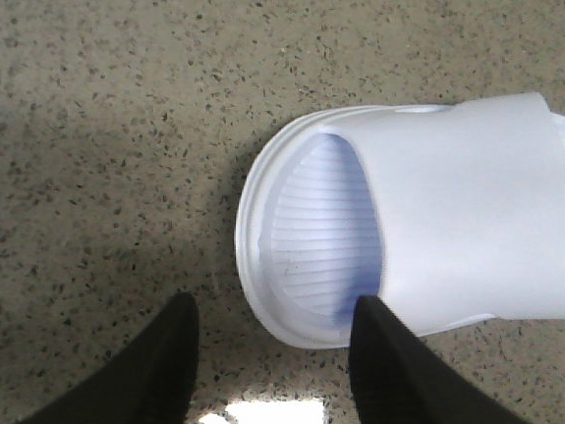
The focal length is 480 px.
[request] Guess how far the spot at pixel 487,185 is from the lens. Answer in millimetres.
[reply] Somewhere near 178 millimetres.
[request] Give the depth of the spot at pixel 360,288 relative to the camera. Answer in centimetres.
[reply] 18.0 centimetres or so.
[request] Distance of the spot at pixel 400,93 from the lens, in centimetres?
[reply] About 23.5 centimetres.
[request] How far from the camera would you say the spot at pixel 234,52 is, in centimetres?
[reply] 21.3 centimetres from the camera.
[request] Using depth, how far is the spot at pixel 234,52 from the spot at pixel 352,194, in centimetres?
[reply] Approximately 8.4 centimetres.
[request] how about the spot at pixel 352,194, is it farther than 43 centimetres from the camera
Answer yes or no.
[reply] No
